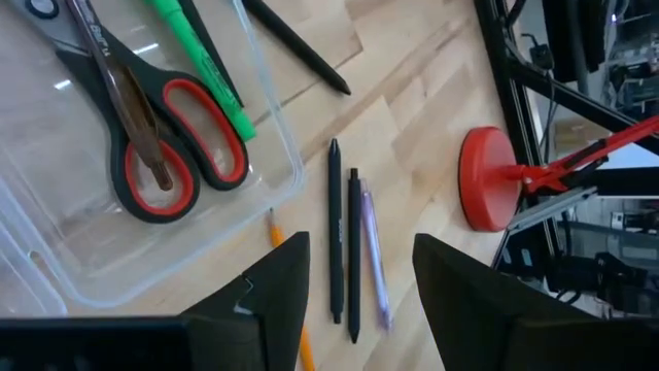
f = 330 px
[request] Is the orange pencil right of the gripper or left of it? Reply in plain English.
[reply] It's left for the orange pencil.
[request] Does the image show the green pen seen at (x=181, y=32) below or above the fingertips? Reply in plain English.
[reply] In the image, the green pen seen at (x=181, y=32) is above the fingertips.
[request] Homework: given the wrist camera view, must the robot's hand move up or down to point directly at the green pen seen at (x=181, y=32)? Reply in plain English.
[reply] Go up.
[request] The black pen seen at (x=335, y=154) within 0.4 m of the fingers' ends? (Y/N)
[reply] Y.
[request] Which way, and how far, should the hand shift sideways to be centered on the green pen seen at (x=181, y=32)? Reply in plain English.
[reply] Around 0.091 m to the left.
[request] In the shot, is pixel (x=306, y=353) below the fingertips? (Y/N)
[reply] Y.
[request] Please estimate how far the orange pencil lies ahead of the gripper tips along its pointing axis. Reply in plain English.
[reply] Around 0.111 m forward.
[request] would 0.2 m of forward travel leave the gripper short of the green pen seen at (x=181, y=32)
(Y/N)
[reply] N.
